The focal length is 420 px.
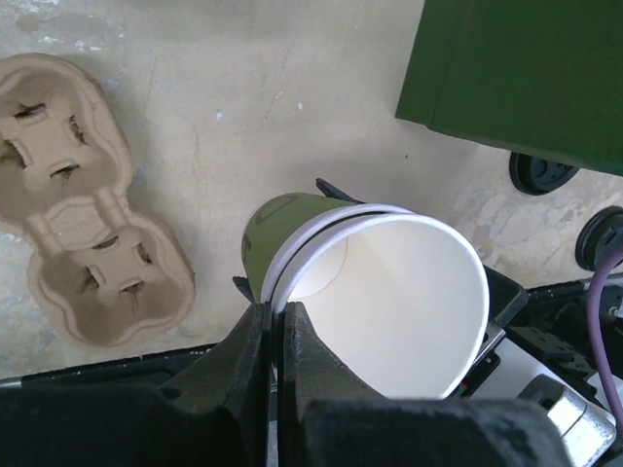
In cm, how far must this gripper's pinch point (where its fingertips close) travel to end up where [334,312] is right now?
6.7

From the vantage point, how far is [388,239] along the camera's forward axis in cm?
19.1

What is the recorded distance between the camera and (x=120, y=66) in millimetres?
314

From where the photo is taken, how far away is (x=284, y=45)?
347 millimetres

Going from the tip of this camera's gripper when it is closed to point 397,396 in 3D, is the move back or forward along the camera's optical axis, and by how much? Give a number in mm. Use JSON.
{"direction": "back", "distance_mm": 115}

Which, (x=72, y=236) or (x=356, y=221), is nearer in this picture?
(x=356, y=221)

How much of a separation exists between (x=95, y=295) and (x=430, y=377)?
11.23 inches

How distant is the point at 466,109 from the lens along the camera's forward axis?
31.2cm

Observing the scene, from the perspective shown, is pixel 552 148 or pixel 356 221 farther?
pixel 552 148

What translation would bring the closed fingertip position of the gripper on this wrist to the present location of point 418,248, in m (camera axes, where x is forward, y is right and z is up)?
(0.029, 0.056, 0.020)

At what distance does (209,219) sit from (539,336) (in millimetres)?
293

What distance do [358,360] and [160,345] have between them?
0.283 m

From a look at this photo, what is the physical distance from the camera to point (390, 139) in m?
0.408

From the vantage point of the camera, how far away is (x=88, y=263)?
0.333 meters

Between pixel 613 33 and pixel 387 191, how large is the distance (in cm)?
23.6

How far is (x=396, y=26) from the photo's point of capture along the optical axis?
371 mm

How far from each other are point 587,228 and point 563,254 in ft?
0.142

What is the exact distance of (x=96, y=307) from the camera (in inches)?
13.30

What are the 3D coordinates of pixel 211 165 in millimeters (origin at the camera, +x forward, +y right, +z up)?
(362, -87, 59)

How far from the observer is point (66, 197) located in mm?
280

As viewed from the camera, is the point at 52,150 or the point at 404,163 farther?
the point at 404,163

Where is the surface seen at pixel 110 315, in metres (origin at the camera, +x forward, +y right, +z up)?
(0.340, -0.167, -0.068)

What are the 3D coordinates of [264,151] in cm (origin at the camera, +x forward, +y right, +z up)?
(37.3, -4.2, 7.3)

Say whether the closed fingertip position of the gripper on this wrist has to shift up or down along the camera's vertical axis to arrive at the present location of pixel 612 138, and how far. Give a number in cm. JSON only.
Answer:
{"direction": "up", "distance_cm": 7.3}

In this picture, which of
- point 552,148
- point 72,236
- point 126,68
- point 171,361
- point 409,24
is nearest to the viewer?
point 552,148

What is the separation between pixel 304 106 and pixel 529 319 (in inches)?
16.03

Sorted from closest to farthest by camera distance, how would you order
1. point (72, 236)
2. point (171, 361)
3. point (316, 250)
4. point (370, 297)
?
point (316, 250)
point (370, 297)
point (72, 236)
point (171, 361)
